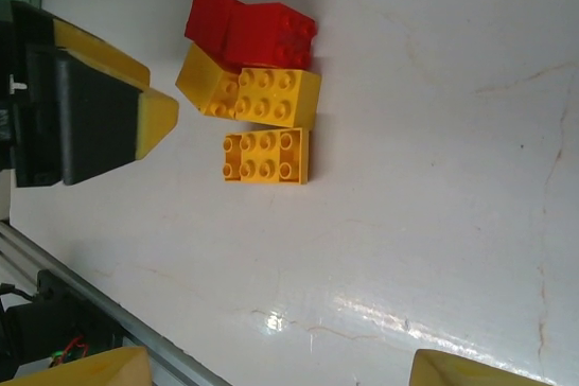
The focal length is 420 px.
**Question:** Which of the red lego at column 268, row 34 or the yellow lego at column 270, row 156 has the larger y coordinate if y increases downward in the image?
**Answer:** the yellow lego

**Question:** Turn the image upside down: which of the yellow lego at column 270, row 156 or the yellow brick at column 209, row 86 would now appear higher?
**Answer:** the yellow lego

